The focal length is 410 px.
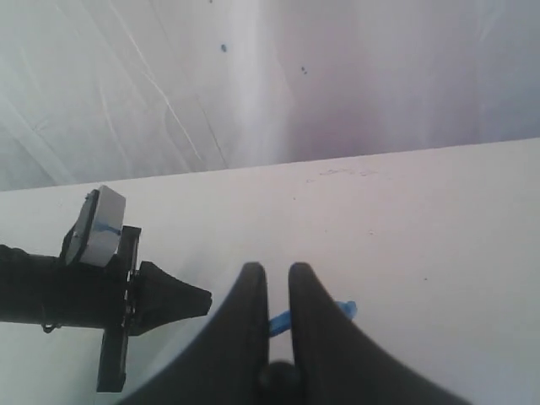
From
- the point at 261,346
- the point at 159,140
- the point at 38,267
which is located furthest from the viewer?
the point at 159,140

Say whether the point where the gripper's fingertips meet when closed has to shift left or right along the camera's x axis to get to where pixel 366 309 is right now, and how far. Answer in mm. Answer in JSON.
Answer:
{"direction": "right", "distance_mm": 88}

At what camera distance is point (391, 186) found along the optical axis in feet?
1.610

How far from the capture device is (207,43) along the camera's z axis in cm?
59.6

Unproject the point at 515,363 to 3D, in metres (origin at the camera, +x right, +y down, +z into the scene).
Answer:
(0.185, 0.135, 0.315)

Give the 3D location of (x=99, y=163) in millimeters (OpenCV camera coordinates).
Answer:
(-339, -42, 836)

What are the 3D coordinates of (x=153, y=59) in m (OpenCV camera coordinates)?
(-0.177, -0.191, 0.640)

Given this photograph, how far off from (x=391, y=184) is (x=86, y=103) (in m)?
0.543

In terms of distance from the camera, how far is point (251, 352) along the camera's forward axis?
2.96 inches

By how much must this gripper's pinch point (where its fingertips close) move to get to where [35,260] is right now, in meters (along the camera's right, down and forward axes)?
(-0.185, 0.026, 0.209)

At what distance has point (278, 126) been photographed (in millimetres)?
654

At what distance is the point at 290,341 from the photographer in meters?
0.081

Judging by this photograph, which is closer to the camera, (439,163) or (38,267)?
(38,267)

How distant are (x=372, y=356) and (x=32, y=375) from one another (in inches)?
19.06

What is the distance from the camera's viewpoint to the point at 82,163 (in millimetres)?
849

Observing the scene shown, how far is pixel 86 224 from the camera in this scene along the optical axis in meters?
0.333

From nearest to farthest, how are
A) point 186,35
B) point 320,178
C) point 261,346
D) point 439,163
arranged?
point 261,346, point 439,163, point 320,178, point 186,35

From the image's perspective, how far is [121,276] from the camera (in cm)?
35.9

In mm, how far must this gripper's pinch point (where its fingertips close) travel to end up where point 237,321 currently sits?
35

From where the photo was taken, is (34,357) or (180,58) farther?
(180,58)

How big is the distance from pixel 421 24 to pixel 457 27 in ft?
0.133

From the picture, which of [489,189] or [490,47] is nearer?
[489,189]

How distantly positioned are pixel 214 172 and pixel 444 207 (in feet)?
1.086

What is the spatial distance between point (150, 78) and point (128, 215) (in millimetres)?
222

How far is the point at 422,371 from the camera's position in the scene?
332mm

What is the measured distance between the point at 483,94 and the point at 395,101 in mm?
107

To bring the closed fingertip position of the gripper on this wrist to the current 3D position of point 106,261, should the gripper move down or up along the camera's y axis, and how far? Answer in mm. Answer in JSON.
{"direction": "down", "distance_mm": 29}
